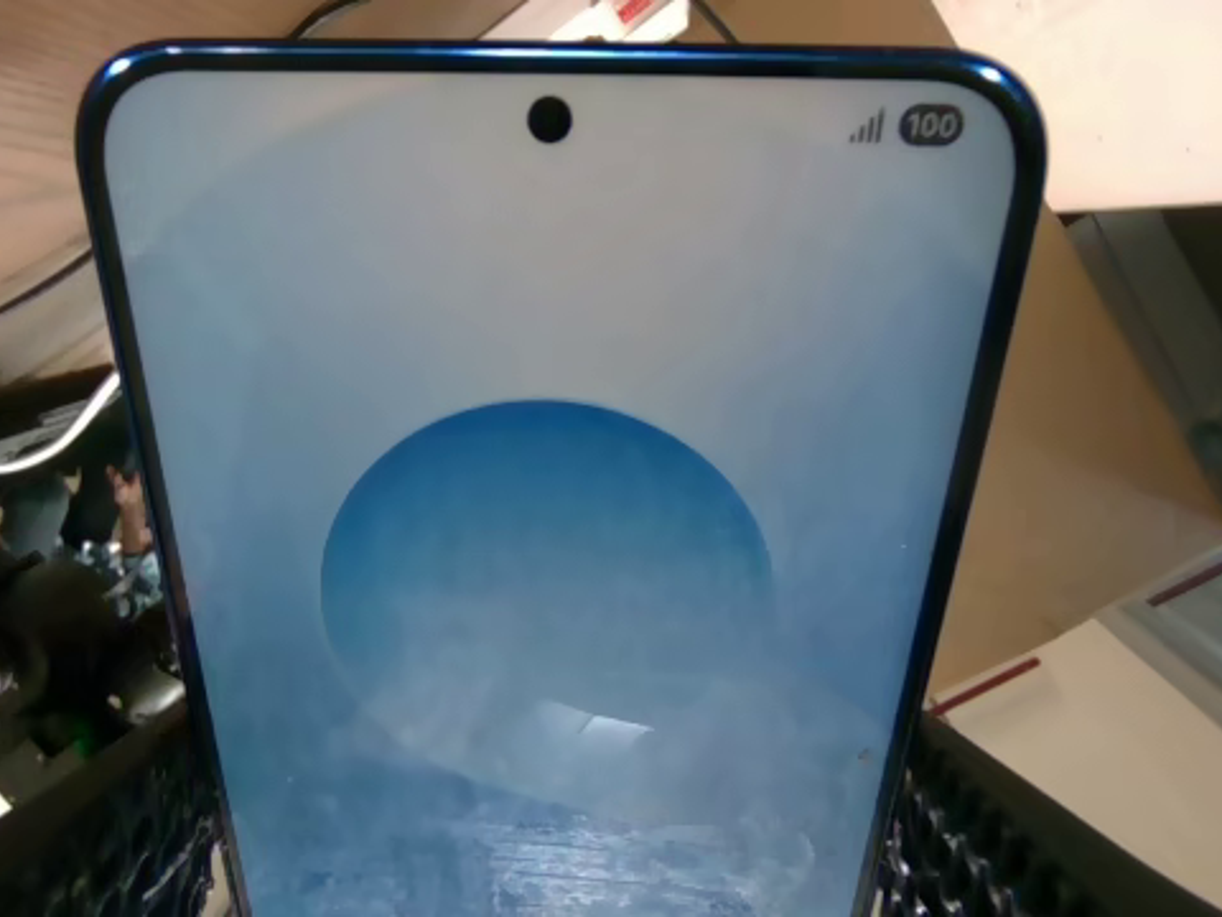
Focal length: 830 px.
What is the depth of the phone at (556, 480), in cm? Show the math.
Physical size ≈ 7.9 cm
Opposite edges: (147, 477), (972, 485)
Size in the image = √((972 - 147)² + (485 - 477)²) = 825 px
Depth = focal length · physical size / size in the image = 830 · 7.9 / 825 = 7.9 cm
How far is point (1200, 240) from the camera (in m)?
0.819
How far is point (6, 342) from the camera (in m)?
0.440
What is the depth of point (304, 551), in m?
0.083
